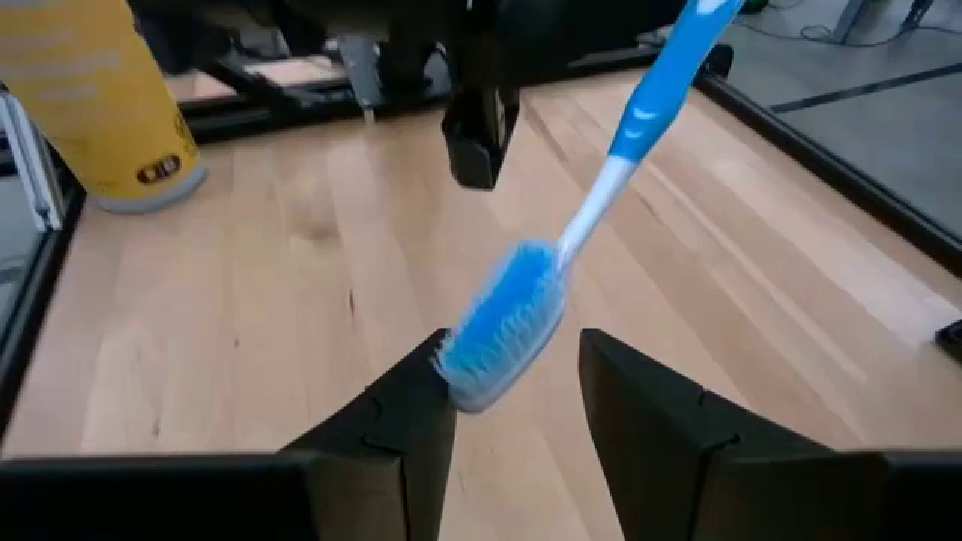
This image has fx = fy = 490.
**Question:** In the gripper's own coordinates, how far up or down is the toothbrush from its approach axis? Report lengths in mm.
**Answer:** About 13 mm up.

**Question:** How far is the toothbrush laterally from where the fingertips are? Report lengths in mm.
**Answer:** Best guess: 7 mm to the left.

